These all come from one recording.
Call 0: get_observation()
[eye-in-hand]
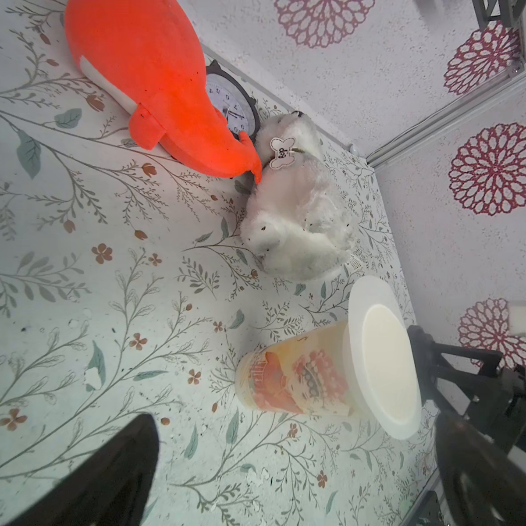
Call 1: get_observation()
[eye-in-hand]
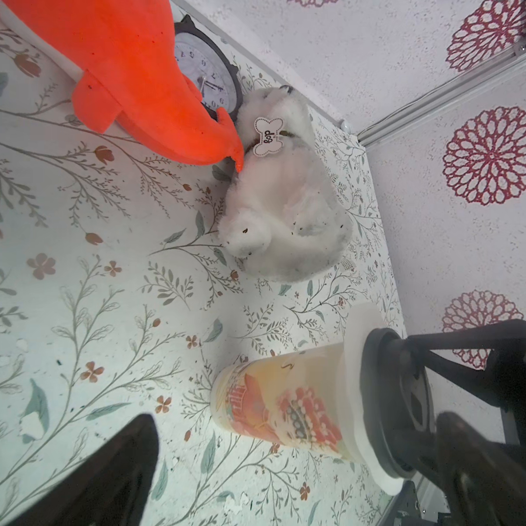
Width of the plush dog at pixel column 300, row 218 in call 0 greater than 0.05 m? Yep.
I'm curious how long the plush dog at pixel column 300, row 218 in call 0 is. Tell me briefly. I'd guess 0.21 m.
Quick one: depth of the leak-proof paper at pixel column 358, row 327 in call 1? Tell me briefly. The leak-proof paper at pixel column 358, row 327 in call 1 sits about 0.21 m away.
